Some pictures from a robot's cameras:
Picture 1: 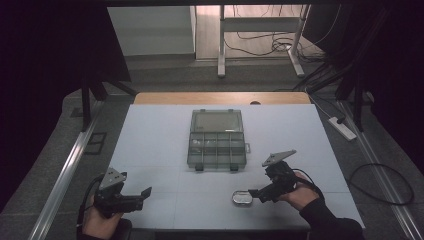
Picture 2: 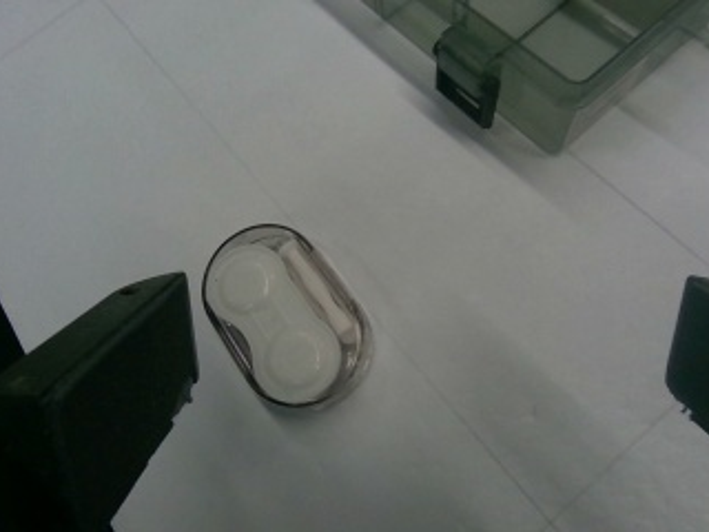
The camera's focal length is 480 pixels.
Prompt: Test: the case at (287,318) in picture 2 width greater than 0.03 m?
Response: yep

